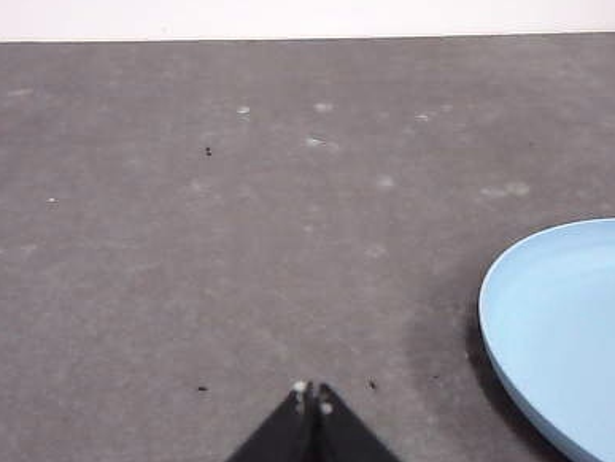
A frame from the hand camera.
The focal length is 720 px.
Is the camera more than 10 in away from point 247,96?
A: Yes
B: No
A
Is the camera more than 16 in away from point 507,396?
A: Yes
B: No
B
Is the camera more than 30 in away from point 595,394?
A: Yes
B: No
B
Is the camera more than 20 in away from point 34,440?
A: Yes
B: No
B
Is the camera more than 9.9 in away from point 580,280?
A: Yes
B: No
A
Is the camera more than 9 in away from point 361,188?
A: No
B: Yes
B
